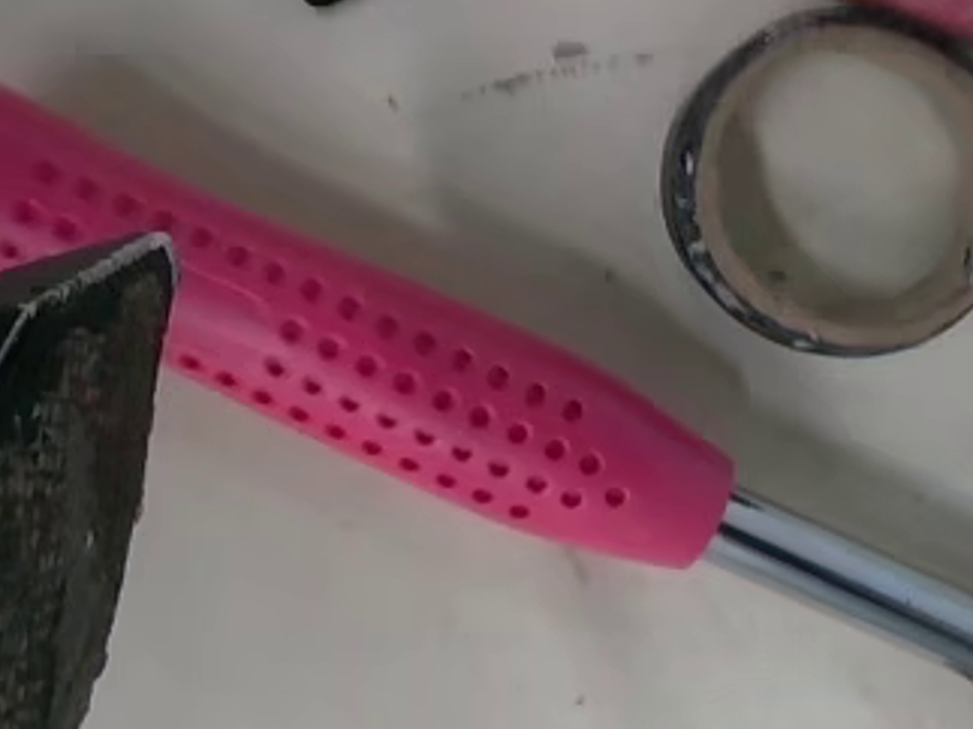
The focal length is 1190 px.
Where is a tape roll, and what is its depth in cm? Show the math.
Location: (739, 245)
Endpoints: (756, 333), (927, 31)
Size in pixels = sqrt((927 - 756)**2 + (333 - 31)**2) = 347 px
Physical size ~ 4.3 cm
Distance = focal length * physical size / size in pixels = 1190 * 4.3 / 347 = 14.7 cm
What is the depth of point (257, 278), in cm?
13.8
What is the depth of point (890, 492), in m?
0.152
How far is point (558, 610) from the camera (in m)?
0.150
